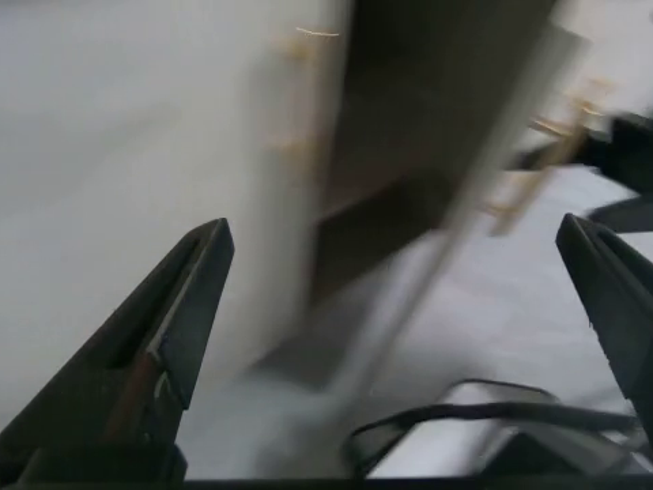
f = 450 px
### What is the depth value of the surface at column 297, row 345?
0.861 m

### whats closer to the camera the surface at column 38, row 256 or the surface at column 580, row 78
The surface at column 38, row 256

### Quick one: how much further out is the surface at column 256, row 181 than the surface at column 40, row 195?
0.120 m

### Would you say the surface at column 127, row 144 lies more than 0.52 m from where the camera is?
No

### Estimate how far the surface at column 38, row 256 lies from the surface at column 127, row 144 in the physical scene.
0.091 m

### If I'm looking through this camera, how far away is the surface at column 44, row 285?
0.305 m

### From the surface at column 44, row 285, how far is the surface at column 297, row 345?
0.595 m

